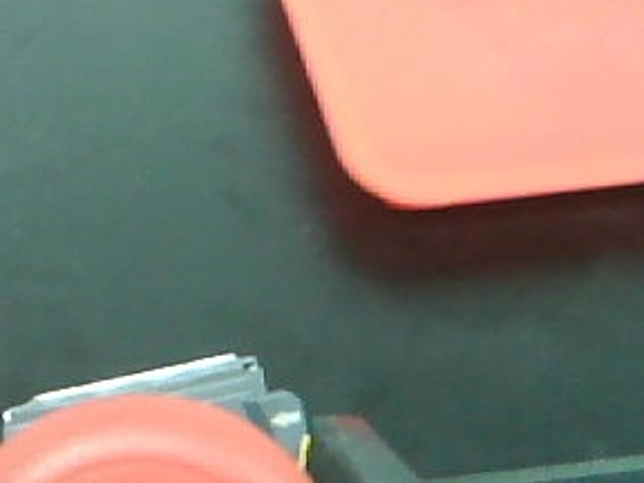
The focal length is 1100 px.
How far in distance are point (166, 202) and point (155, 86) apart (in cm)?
8.3

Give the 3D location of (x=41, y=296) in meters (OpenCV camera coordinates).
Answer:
(-0.122, 0.024, 0.472)

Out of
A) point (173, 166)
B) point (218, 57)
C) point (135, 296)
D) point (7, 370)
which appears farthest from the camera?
point (218, 57)

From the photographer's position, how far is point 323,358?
46.7cm

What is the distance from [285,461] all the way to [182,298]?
0.376 metres

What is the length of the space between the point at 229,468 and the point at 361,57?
506mm

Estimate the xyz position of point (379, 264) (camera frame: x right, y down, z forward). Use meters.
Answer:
(0.025, 0.010, 0.504)

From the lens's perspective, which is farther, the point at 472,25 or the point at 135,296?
the point at 472,25

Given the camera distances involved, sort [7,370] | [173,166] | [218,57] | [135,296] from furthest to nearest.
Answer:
[218,57], [173,166], [135,296], [7,370]

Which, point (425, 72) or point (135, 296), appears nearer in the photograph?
point (135, 296)

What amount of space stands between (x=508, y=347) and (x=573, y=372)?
1.04 inches

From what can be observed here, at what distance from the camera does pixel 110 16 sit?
0.602 meters

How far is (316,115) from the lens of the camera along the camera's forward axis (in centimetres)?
56.4

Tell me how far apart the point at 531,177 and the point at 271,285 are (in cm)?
12.2

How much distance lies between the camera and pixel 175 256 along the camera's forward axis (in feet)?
1.623

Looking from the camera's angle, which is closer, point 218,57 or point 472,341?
point 472,341

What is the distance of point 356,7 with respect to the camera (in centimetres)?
62.4

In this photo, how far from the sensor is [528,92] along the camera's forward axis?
1.922 feet

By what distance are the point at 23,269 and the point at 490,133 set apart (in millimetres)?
239

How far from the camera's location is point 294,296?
1.598 feet

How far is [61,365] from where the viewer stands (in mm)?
450

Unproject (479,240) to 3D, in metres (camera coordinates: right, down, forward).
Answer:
(0.070, -0.001, 0.519)

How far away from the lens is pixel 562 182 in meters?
0.505
